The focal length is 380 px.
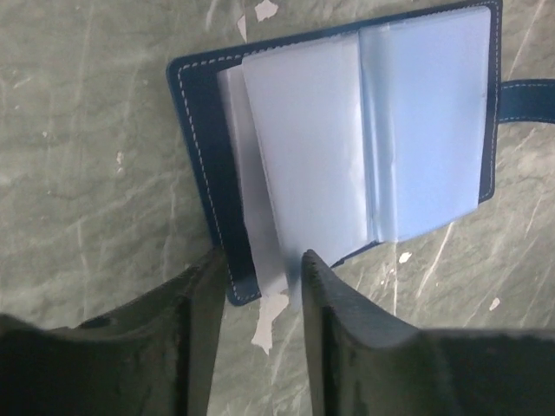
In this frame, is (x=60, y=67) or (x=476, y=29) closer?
(x=60, y=67)

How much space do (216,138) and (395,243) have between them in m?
0.115

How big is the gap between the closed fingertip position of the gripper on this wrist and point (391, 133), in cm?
7.4

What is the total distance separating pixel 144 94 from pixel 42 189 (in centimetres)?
4.6

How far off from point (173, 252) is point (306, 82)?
8.3cm

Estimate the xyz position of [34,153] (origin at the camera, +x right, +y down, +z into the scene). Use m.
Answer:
(-0.077, -0.017, 0.118)

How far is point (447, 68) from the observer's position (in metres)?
0.158

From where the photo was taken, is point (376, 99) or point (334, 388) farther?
point (376, 99)

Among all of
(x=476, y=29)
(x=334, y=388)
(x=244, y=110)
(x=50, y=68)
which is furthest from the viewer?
(x=476, y=29)

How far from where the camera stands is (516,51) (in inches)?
7.57

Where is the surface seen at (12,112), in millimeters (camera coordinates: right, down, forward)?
(-80, -29, 112)

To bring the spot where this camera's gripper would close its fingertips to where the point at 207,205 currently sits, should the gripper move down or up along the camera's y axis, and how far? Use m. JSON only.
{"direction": "up", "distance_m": 0.019}

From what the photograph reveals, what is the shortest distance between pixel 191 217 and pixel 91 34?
6.9 cm

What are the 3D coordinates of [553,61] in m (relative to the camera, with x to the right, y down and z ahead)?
(0.154, -0.082, 0.206)

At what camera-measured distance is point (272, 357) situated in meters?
0.188

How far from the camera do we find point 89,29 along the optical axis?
0.372 feet

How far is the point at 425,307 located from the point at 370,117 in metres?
0.132

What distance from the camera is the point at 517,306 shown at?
0.899ft

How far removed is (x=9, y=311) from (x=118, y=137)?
72 millimetres

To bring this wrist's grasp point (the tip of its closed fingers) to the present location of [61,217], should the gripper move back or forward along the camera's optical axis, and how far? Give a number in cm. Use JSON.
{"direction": "back", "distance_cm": 2.3}

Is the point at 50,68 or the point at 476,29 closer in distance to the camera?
the point at 50,68

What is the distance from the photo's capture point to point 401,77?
0.151 meters

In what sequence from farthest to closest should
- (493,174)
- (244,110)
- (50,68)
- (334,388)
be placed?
(493,174)
(244,110)
(50,68)
(334,388)

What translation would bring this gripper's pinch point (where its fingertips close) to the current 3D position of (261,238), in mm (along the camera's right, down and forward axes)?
(-1, -6, 7)

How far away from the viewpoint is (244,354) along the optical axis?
0.589 feet

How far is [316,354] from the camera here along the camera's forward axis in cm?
9.5

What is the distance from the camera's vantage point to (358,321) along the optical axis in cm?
7.8
